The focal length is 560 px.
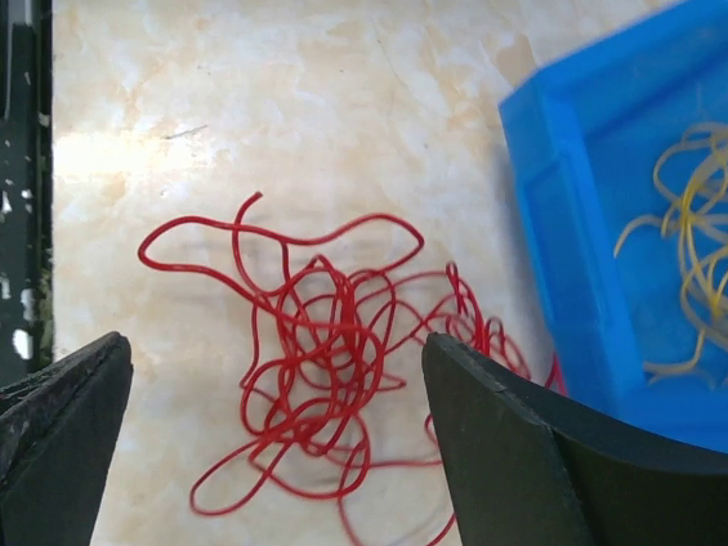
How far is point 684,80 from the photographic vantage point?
26.1 cm

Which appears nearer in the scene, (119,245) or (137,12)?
(119,245)

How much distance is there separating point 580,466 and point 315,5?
0.895 ft

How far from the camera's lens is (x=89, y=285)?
8.84 inches

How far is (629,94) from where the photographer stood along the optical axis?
266mm

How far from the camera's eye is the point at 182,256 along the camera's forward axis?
9.42 inches

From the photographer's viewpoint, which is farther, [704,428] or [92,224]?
[92,224]

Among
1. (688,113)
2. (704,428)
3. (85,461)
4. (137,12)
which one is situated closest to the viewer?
(85,461)

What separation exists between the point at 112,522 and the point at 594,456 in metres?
0.20

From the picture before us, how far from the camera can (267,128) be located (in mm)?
264

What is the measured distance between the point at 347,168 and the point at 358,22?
8.3 centimetres

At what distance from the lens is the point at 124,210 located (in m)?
0.23

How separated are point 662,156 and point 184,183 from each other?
0.26 m

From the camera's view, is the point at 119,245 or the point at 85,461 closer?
the point at 85,461

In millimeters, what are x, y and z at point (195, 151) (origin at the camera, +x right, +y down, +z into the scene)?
(-79, -57, 251)

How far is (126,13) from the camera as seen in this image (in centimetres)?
25.4

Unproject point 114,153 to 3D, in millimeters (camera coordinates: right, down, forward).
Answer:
(-113, -54, 239)

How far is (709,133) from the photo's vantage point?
32.9cm

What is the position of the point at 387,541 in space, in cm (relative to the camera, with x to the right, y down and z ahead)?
(0.9, 11.5, 24.2)

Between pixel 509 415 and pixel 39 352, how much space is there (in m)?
0.20

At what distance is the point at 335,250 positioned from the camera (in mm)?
262

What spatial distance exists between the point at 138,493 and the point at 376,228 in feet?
0.52

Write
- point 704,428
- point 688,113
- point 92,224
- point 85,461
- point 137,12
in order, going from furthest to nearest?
point 688,113, point 137,12, point 92,224, point 704,428, point 85,461
